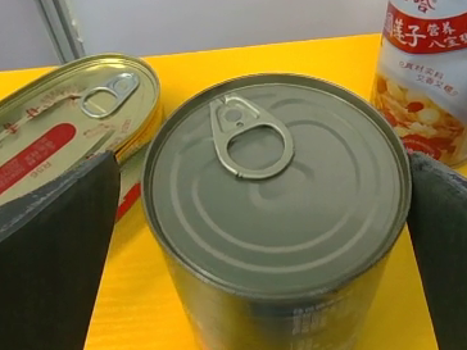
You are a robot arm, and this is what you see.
For the oval gold tin at [8, 148] to end up at the dark round can at [277, 186], does it shift right or left?

right

in terms of distance from the camera, is the oval gold tin at [8, 148] farther or closer than the dark round can at [277, 186]?

farther

